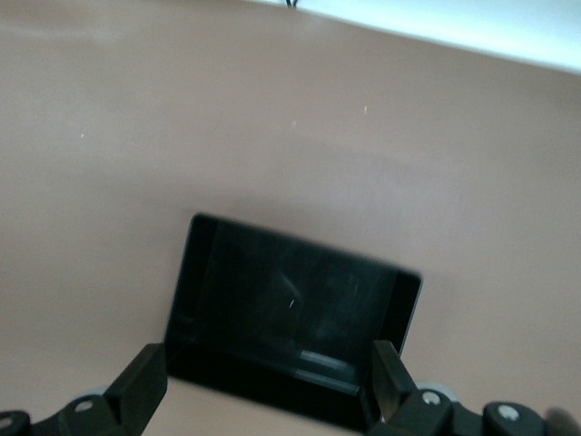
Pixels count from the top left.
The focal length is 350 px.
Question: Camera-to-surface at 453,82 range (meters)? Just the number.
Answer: 0.531

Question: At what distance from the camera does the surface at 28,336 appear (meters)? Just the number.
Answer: 0.627

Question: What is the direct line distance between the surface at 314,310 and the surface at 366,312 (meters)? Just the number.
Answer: 0.079

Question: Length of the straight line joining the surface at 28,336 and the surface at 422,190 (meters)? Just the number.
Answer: 0.729

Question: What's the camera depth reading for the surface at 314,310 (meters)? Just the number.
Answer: 0.541

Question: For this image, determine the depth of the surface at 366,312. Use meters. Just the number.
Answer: 0.535

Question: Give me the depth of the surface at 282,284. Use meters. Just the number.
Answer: 0.544

